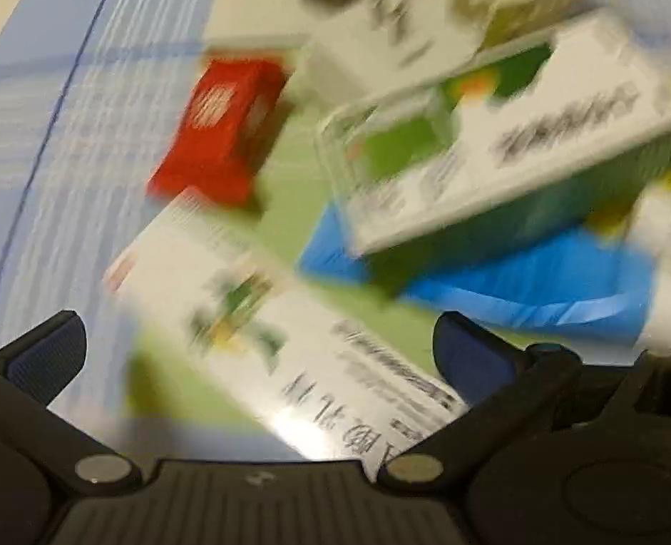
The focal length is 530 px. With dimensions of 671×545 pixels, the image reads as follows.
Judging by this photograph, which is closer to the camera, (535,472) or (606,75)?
(535,472)

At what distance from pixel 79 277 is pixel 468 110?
0.157 metres

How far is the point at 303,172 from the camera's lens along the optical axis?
0.205 m

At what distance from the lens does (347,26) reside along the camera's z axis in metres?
0.202

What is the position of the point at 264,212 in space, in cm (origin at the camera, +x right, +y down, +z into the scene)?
(-2.7, -2.3, 20.0)

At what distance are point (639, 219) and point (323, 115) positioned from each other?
13.2cm

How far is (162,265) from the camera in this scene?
6.40 inches

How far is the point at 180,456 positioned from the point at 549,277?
5.18 inches

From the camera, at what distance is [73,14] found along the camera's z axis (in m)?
0.261

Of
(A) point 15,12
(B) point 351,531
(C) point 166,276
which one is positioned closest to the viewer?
(B) point 351,531

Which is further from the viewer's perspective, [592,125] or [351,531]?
[592,125]

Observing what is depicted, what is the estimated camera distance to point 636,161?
144 millimetres

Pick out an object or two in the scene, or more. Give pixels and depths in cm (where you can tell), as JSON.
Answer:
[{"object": "red packet", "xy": [225, 119], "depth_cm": 19.1}, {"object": "blue tube", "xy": [510, 283], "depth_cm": 16.5}, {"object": "long white carton", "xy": [275, 340]}, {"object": "white plug", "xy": [382, 41], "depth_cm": 19.8}, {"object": "green carton", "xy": [510, 140], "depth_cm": 14.7}]

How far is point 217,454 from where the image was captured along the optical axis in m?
0.165

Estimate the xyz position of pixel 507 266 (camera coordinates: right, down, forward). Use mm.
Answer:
(56, -1, 167)

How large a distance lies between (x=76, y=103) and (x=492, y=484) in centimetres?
25.1

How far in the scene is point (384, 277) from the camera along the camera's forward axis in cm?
16.6

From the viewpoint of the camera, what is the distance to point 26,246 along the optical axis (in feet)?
0.664
